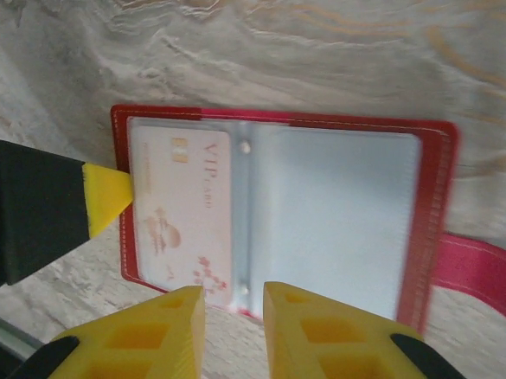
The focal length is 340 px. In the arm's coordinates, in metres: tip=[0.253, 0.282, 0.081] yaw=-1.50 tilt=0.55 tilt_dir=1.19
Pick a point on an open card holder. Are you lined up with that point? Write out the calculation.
Open card holder: pixel (342, 215)
Spot straight below the gripper: (298, 229)
Gap right in the picture ≈ 0.017 m
Gap up in the picture ≈ 0.009 m
Picture right, in the arm's axes = (cos(yaw), sin(yaw)) = (cos(-1.50), sin(-1.50)) = (0.071, -0.997)
Picture up, in the arm's axes = (-sin(yaw), cos(yaw)) = (0.997, 0.071)
Move = gap right × picture right + gap up × picture up = 0.017 × (0.071, -0.997) + 0.009 × (0.997, 0.071) = (0.010, -0.016) m
Target = tip + move = (0.253, 0.282) + (0.010, -0.016) = (0.263, 0.266) m
Distance to move = √(0.010² + (-0.016)²) = 0.019 m
Lined up (within 0.02 m)? 0.019 < 0.02, so yes
